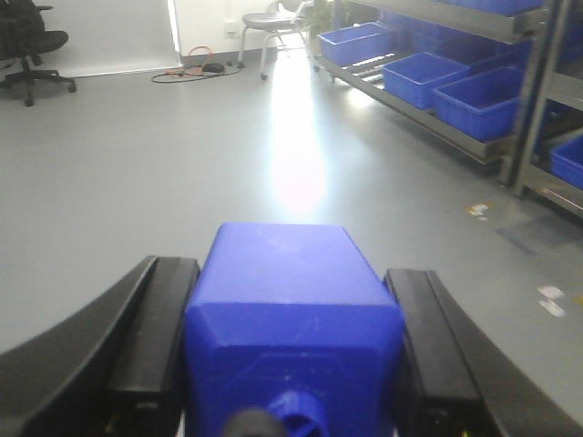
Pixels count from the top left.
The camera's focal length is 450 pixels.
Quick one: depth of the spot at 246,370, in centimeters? 8 centimeters.
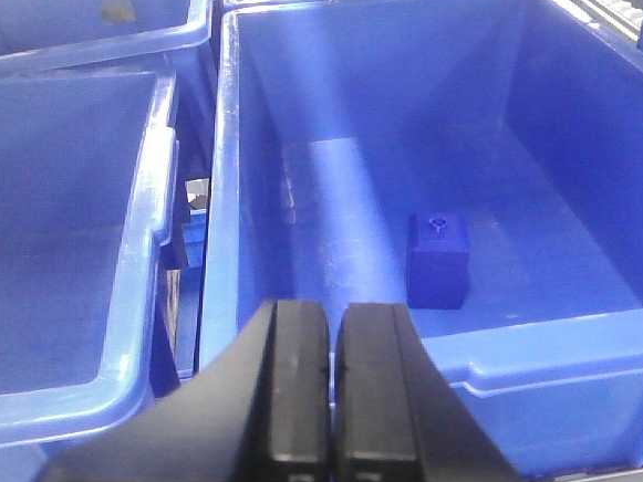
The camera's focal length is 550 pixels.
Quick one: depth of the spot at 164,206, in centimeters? 34 centimeters.
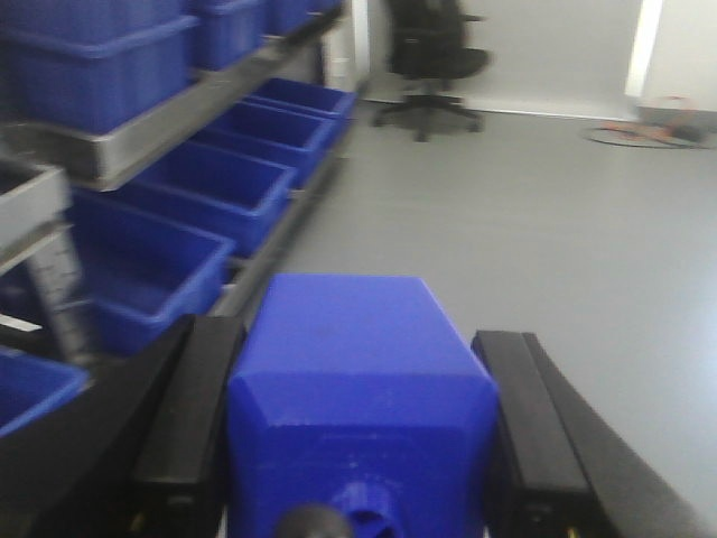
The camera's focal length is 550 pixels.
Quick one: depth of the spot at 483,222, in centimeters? 224 centimeters.
